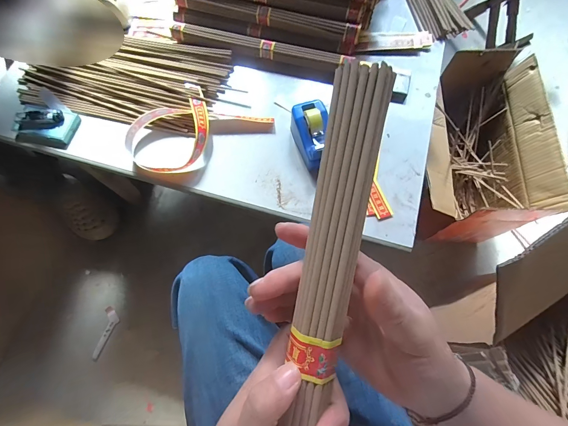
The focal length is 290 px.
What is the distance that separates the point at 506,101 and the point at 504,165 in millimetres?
174

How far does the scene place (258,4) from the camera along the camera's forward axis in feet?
1.703

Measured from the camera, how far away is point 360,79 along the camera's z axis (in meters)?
0.177

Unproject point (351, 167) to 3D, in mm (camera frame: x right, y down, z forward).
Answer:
(41, -28, 176)

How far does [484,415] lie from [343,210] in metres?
0.158

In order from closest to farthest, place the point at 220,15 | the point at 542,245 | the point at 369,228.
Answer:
the point at 542,245
the point at 369,228
the point at 220,15

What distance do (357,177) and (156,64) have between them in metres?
0.529

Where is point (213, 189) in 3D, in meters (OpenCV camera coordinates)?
(-0.113, -0.038, 0.467)

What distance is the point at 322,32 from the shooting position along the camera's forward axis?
51.6 cm

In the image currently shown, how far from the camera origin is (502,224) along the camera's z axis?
0.742 metres

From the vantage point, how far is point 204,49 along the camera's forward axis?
0.554 m

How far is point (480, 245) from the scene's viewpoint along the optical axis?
2.833 feet

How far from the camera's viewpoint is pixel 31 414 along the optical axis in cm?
64.3

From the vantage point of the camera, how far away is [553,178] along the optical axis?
61.1 centimetres

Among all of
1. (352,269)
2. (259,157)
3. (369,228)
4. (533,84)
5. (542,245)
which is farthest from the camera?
(533,84)

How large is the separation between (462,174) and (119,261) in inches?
39.48

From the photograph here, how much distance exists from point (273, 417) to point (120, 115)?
20.90 inches

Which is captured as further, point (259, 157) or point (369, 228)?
point (259, 157)

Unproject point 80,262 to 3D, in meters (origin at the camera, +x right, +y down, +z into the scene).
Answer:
(-0.597, 0.144, 0.852)

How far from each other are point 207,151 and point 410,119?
1.155ft

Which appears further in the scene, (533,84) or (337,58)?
(533,84)

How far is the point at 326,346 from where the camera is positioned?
17.0 centimetres

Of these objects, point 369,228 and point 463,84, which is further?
point 463,84
